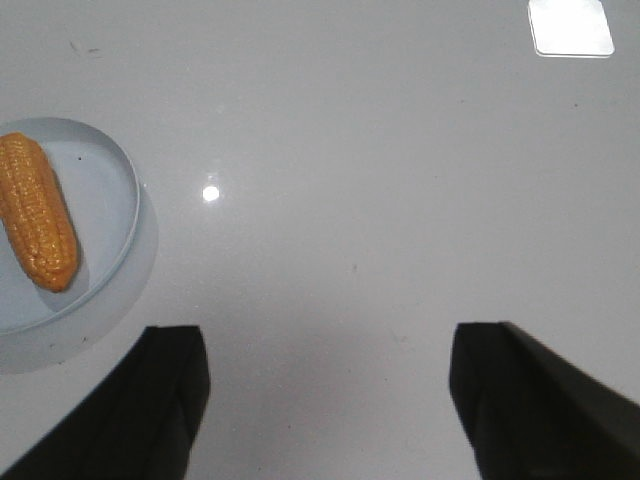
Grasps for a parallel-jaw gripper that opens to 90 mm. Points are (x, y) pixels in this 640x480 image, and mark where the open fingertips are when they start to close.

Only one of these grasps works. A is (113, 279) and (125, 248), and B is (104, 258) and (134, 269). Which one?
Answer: B

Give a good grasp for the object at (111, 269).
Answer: [[101, 262], [128, 278]]

